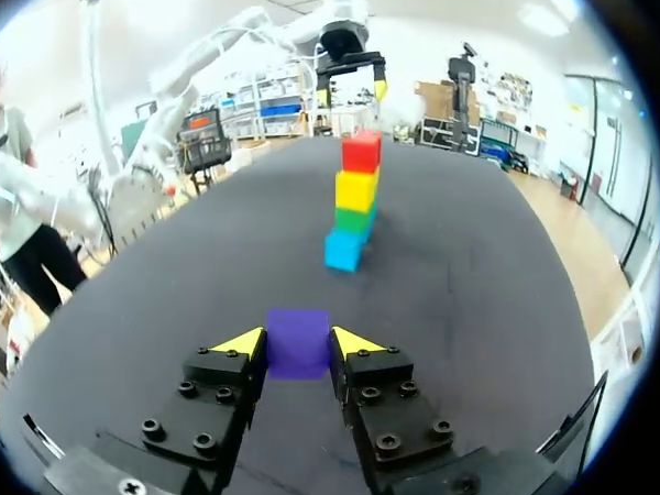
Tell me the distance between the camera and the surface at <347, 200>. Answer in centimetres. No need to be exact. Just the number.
21
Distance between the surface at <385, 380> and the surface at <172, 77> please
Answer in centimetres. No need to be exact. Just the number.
86
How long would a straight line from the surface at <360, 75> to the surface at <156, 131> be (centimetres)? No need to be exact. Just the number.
393
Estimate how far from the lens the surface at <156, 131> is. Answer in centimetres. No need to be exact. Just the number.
50
